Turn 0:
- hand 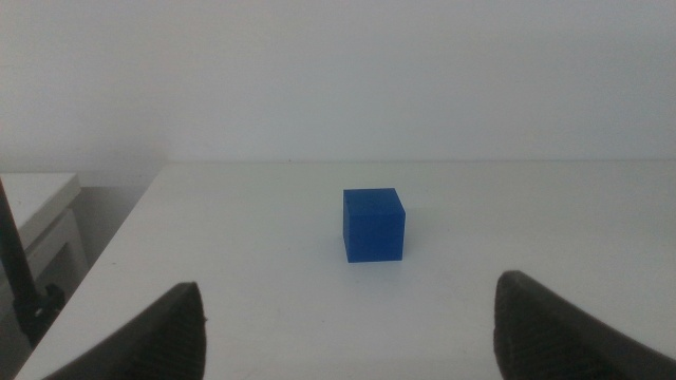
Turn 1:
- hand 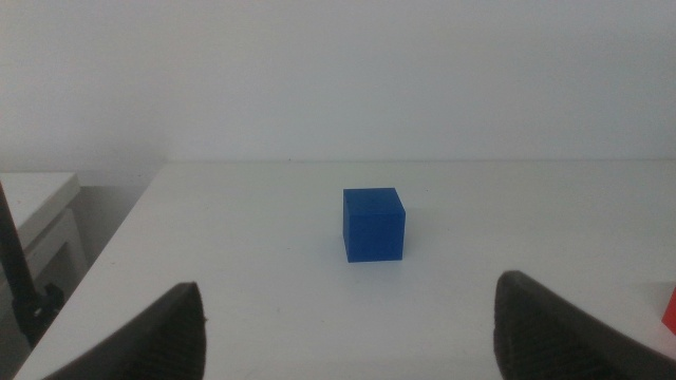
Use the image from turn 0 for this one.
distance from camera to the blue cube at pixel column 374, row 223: 16.4 in.
